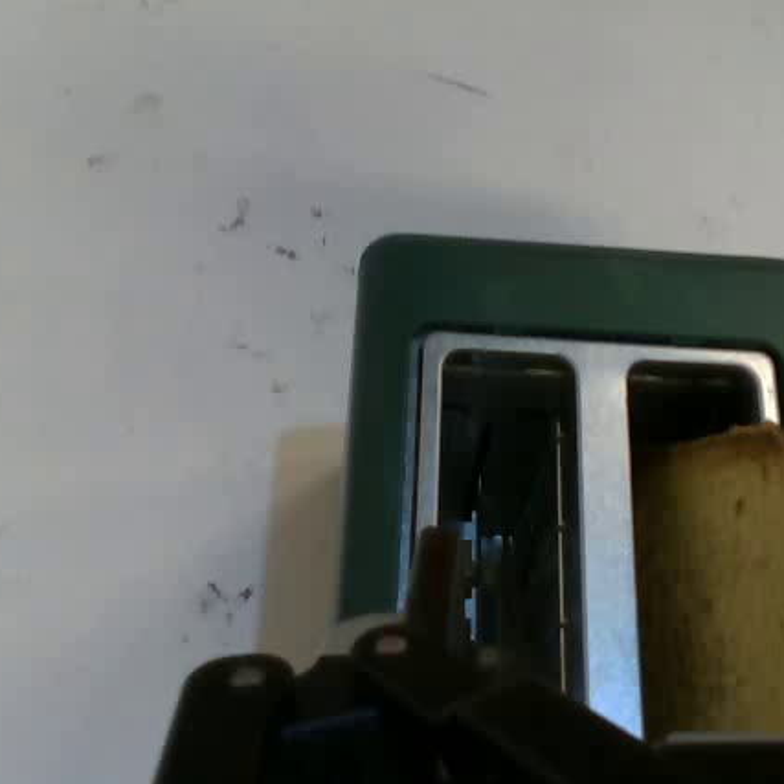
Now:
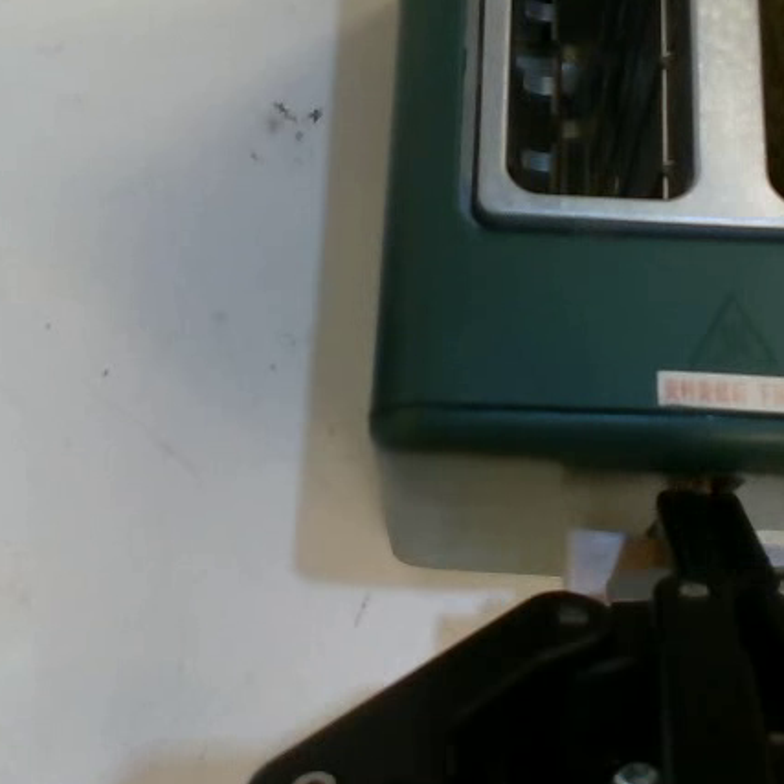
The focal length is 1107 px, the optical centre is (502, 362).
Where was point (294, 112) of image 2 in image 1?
[226, 592]
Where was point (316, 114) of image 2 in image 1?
[247, 593]
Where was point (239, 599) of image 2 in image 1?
out of view
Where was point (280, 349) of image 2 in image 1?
out of view
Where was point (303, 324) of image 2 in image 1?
out of view
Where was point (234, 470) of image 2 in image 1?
out of view
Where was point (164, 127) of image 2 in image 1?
[100, 610]
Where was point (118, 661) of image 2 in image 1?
out of view
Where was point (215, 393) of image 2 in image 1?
out of view
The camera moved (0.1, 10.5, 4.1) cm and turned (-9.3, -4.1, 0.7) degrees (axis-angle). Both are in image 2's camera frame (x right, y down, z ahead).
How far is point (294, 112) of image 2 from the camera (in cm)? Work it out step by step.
Match in image 1: (226, 592)
Lens distortion: small
Without the rotation = (226, 592) rotated by (9.3, 4.1, -0.7) degrees = (315, 410)
Shift in y = 410 - 112 = 298 px
Pixels from centre = 410 - 362 = 48 px
Depth = (focal length * move down - pixels from centre * move ahead) / shift = (1107 * 10.5 - 48 * 4.1) / 298 = (11623.5 - 196.8) / 298 = 11426.7 / 298 = 38.3 cm
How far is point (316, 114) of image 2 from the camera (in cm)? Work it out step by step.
Match in image 1: (247, 593)
Lens distortion: small
Without the rotation = (247, 593) rotated by (9.3, 4.1, -0.7) degrees = (335, 411)
Shift in y = 411 - 114 = 297 px
Pixels from centre = 411 - 362 = 49 px
Depth = (focal length * move down - pixels from centre * move ahead) / shift = (1107 * 10.5 - 49 * 4.1) / 297 = (11623.5 - 200.9) / 297 = 11422.6 / 297 = 38.5 cm
